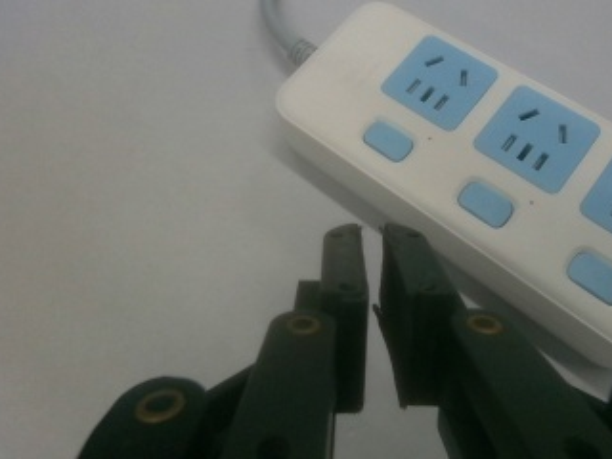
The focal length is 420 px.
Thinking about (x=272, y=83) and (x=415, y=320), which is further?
(x=272, y=83)

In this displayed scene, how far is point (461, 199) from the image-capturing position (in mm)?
140

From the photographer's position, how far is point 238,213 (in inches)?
7.23

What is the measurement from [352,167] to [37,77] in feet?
0.60

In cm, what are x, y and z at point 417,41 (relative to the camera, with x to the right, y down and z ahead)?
(4.5, -7.6, 16.5)

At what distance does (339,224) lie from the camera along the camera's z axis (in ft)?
0.57

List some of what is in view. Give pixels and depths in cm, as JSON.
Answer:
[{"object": "strip", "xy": [542, 180], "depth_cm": 13.8}]

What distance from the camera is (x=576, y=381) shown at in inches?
5.58

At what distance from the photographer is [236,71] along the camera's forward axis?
208 millimetres

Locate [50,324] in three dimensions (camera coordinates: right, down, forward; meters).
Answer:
(-0.106, 0.040, 0.180)

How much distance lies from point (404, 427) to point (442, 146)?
4.05 inches

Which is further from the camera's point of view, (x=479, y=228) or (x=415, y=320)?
(x=479, y=228)

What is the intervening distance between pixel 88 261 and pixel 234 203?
6.8 cm

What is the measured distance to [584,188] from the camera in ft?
0.44

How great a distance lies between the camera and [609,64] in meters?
0.18

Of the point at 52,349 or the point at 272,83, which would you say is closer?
the point at 52,349

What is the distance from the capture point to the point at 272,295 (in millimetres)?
170
